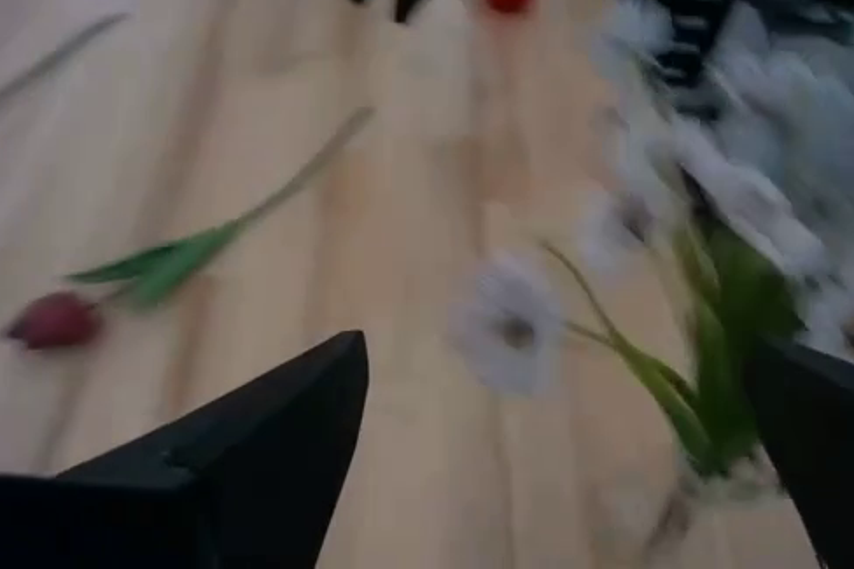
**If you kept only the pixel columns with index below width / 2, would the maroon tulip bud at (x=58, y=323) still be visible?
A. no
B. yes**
B

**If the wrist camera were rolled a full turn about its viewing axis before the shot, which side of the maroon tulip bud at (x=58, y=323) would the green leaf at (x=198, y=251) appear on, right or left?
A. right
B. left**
A

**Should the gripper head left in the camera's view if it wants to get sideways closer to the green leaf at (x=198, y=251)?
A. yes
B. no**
A

